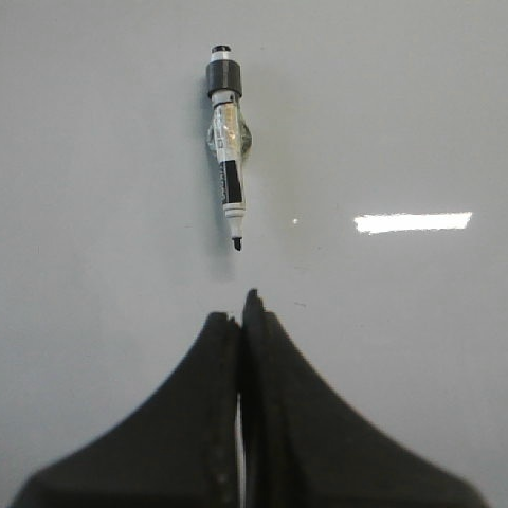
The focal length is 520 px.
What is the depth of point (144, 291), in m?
0.359
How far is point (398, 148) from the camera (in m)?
0.361
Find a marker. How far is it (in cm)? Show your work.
Pixel: (230, 140)
Edge pixels: (227, 46), (231, 236)
Span in pixels = √((231 − 227)² + (236 − 46)²) = 190 px
Real span ≈ 12.7 cm
Depth = focal length × real span / span in pixels = 520 × 12.7 / 190 = 34.8 cm
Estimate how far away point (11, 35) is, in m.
0.379
